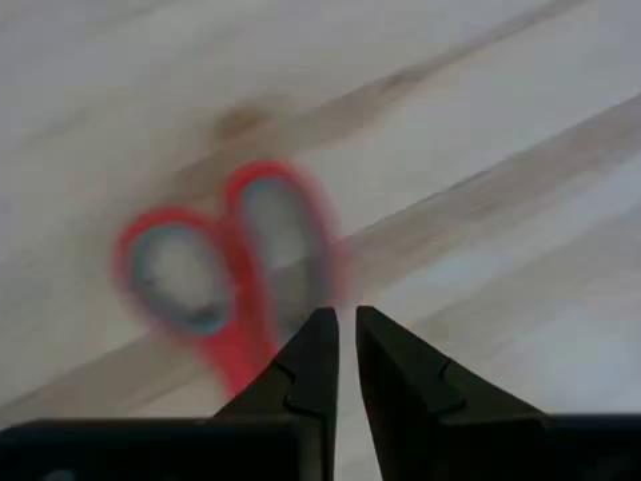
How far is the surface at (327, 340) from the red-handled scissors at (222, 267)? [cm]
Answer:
Straight line: 7.7 cm.
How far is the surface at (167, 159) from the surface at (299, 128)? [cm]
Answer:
Straight line: 4.5 cm.
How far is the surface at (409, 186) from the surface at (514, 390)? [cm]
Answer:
Straight line: 12.0 cm.
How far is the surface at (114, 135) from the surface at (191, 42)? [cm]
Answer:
Straight line: 3.8 cm.
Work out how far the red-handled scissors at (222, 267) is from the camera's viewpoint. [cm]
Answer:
15.1 cm, roughly.
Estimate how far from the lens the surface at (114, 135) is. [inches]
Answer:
I'd say 5.2 in.
